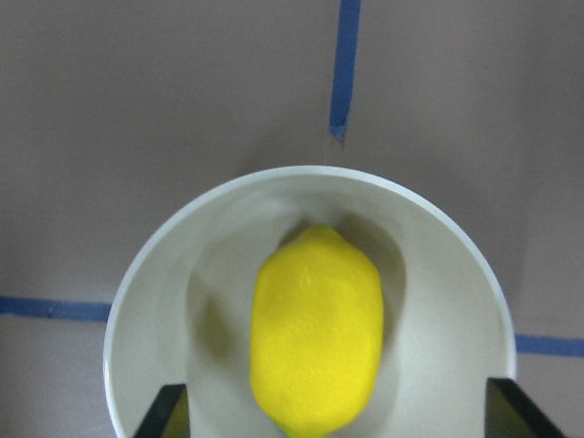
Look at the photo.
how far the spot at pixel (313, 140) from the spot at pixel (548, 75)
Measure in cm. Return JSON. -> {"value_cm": 11.9}
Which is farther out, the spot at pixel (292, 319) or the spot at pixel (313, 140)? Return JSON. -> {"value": "spot at pixel (313, 140)"}
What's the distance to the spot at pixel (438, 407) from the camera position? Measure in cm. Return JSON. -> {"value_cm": 21.4}
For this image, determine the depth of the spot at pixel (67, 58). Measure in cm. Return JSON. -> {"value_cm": 23.9}
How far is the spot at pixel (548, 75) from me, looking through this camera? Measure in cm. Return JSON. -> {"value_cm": 23.6}
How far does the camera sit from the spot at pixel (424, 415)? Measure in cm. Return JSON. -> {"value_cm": 21.8}
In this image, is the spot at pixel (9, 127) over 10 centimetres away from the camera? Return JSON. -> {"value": true}
